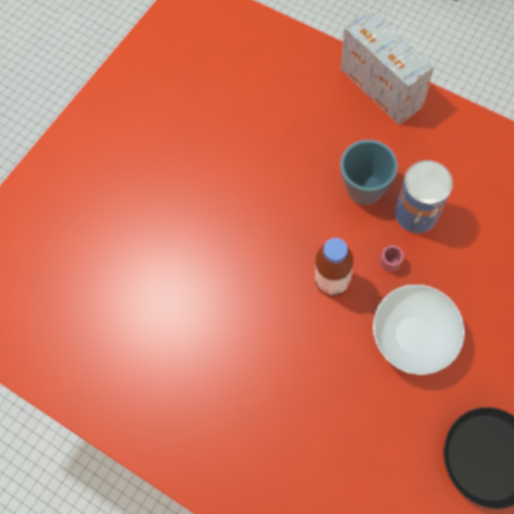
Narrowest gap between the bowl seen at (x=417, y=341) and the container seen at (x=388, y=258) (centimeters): 4 centimetres
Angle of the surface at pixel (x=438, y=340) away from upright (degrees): 56°
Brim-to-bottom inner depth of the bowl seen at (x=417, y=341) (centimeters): 4 centimetres
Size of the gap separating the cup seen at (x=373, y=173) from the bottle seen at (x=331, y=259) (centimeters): 9 centimetres
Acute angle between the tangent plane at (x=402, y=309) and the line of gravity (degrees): 53°
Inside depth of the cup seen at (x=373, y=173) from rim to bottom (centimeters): 8 centimetres
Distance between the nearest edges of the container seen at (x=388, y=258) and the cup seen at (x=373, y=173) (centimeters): 8 centimetres
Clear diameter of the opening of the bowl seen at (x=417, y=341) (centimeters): 12 centimetres
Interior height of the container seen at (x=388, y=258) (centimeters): 3 centimetres
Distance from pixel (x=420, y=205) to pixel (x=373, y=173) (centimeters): 15 centimetres
